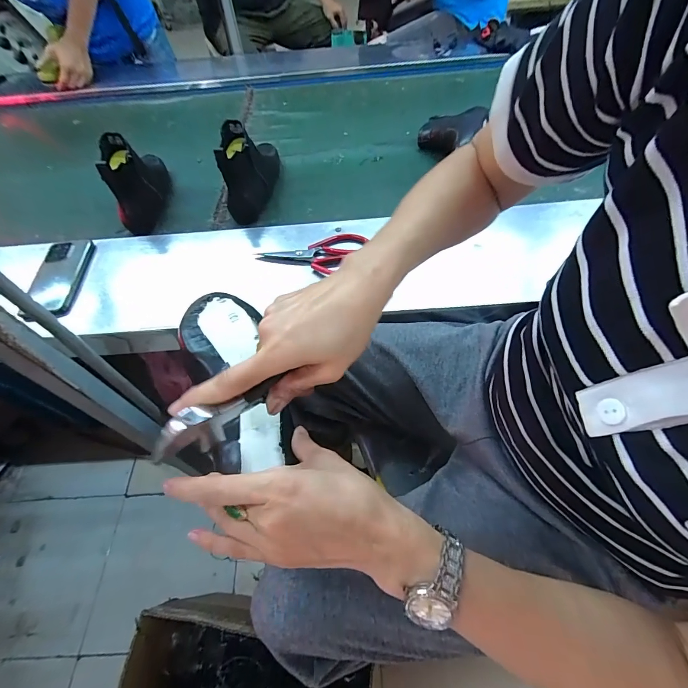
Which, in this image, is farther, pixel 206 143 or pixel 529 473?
pixel 206 143

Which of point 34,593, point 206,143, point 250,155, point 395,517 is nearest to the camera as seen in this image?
point 395,517

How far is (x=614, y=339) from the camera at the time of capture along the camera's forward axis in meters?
0.187

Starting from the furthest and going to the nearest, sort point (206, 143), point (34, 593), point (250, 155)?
point (34, 593), point (206, 143), point (250, 155)

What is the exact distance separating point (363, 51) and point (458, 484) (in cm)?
136.6

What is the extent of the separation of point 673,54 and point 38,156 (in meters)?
1.253

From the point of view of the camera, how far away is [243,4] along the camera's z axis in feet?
4.624

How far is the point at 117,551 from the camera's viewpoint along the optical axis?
104.8cm

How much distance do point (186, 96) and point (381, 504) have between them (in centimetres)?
135.4

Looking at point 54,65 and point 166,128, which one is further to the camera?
point 54,65

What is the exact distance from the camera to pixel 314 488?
216 millimetres

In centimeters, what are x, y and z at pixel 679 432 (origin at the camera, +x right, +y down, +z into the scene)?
(17.3, 4.6, 17.6)

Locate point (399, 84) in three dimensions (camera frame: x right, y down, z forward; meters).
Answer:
(0.175, -0.816, 1.073)

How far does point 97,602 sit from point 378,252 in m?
1.302

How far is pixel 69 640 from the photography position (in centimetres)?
92.4

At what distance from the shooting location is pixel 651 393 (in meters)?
0.185

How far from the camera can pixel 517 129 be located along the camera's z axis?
0.246 m

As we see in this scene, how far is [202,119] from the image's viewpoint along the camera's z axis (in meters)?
0.929

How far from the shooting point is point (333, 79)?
3.498 ft

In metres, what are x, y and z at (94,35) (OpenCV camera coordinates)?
(-0.814, -1.004, 1.111)

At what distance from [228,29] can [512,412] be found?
5.645ft

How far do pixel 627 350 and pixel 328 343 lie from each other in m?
0.171

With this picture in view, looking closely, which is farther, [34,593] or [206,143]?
[34,593]
